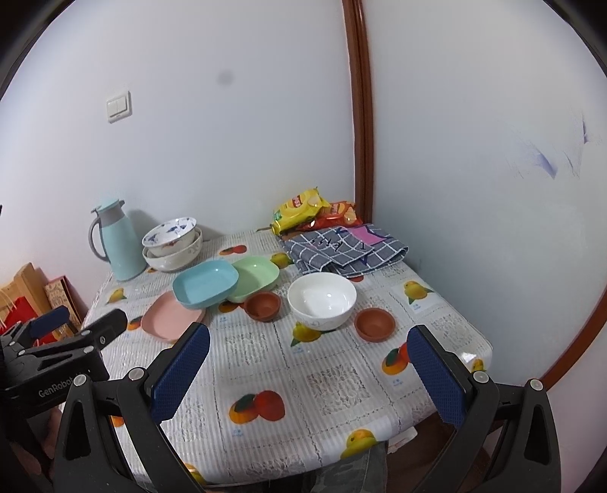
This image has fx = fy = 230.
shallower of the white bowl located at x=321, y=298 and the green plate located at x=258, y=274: white bowl
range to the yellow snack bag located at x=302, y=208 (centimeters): 67.4
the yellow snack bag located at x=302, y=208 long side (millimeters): 170
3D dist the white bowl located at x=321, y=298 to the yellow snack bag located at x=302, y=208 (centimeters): 31.7
